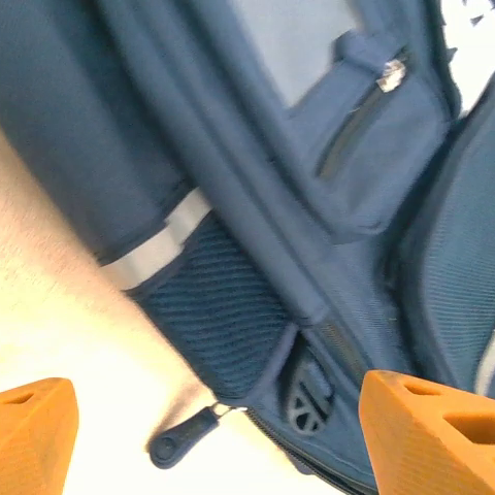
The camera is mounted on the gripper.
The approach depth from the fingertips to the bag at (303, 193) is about 8 cm.
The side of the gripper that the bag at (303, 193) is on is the right.
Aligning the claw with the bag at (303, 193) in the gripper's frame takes 3 cm right and 2 cm up.
